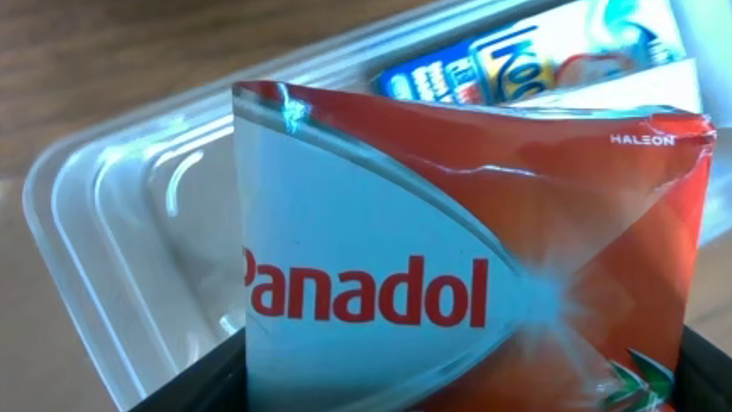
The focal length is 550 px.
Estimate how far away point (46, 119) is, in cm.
24.5
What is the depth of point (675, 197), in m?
0.075
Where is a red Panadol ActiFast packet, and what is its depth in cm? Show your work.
Pixel: (470, 234)
Opposite edges: (247, 265), (691, 272)
Size in the image = sqrt((691 - 247)^2 + (272 - 265)^2) = 444 px
Actual size ≈ 6.1 cm
Distance = focal length * actual size / size in the image = 550 * 6.1 / 444 = 7.6 cm
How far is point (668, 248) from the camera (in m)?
0.075
